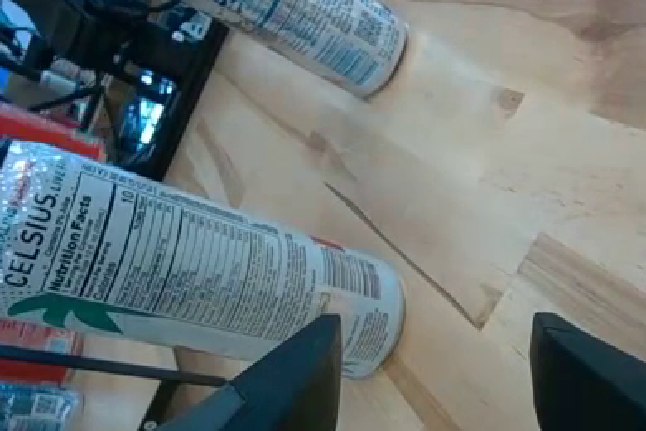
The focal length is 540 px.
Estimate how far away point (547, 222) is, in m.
0.20
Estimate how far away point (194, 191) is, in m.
0.56
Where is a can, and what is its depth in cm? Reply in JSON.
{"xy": [105, 254], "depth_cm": 16.5}
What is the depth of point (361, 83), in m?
0.31
